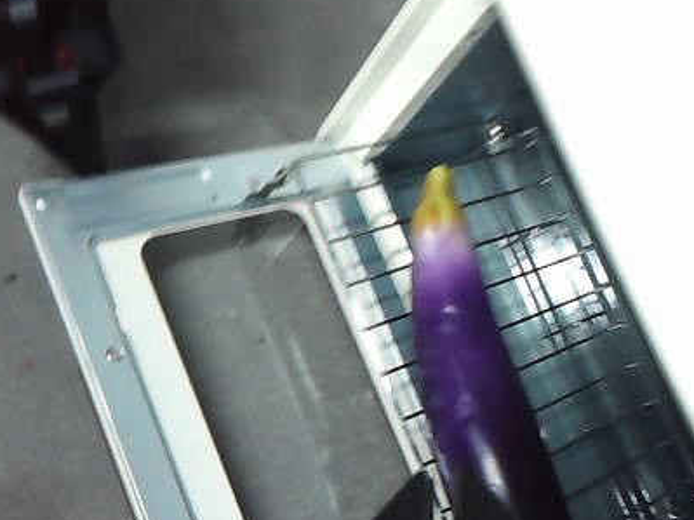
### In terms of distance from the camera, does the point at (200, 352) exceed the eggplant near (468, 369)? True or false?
True.

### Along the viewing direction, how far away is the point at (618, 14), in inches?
12.9 inches.

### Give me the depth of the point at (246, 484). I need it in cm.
40.0 centimetres.

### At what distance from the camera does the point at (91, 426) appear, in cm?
38.4 centimetres.

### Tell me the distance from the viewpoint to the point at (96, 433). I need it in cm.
38.3 centimetres.

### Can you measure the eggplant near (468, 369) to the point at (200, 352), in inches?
5.9 inches.

